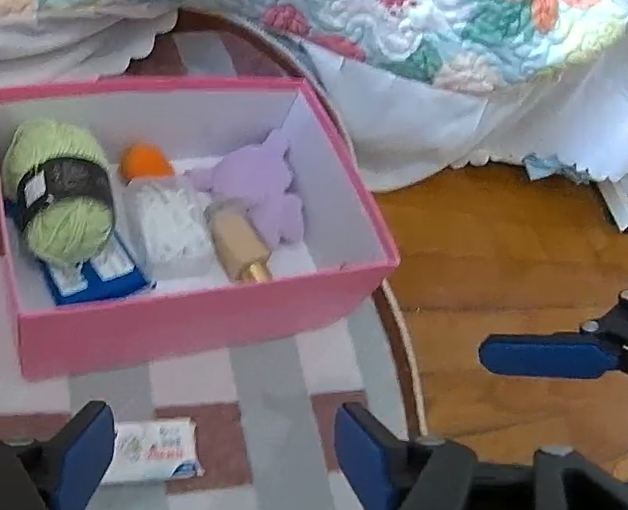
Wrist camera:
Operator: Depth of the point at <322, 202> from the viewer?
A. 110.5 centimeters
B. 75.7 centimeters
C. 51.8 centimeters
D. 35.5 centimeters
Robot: C
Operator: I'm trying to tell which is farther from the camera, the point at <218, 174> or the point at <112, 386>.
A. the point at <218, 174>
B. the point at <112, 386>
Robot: A
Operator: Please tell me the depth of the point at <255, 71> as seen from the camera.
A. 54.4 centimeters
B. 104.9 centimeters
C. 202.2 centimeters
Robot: A
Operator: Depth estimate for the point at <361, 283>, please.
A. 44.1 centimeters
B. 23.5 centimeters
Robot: A
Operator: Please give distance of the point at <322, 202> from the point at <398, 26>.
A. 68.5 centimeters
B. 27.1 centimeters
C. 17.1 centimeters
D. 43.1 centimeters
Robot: C
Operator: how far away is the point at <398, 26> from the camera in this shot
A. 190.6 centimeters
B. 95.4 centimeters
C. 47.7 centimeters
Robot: C
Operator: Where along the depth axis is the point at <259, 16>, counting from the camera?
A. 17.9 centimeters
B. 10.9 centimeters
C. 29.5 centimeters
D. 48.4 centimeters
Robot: D
